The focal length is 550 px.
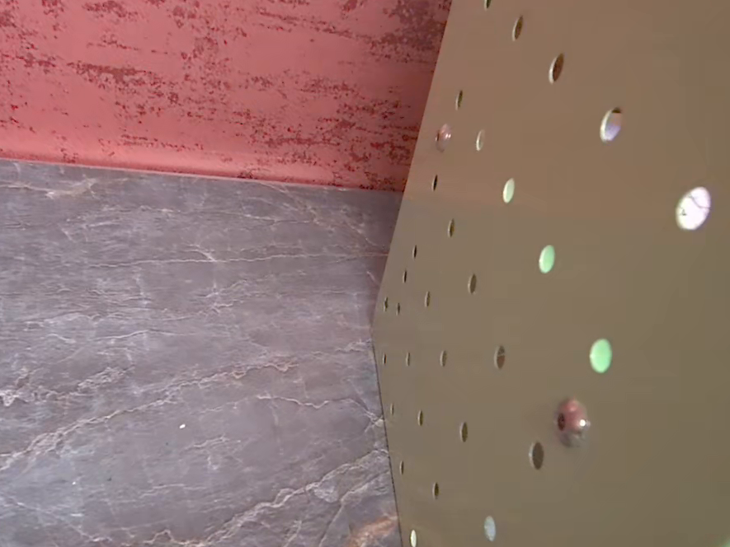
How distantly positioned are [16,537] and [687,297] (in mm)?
215

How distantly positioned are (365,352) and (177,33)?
0.25 m

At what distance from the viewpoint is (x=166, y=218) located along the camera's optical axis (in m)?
0.35

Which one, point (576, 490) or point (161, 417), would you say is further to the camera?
point (161, 417)

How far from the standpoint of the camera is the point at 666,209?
100 mm

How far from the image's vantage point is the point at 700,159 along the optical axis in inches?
3.72

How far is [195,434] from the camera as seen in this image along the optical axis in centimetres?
23.3

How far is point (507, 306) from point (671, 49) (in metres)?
0.07

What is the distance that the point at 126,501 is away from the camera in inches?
7.95

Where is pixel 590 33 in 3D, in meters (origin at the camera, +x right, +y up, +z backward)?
(0.046, 0.046, -0.129)

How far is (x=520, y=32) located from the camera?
163 millimetres

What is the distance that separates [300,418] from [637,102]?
0.19m

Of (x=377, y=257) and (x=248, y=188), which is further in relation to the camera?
(x=248, y=188)

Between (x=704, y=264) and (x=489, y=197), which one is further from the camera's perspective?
(x=489, y=197)

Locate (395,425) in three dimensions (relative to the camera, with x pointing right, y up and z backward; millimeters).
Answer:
(12, -64, -244)

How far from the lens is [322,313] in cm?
31.5

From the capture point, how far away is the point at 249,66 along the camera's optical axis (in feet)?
1.35
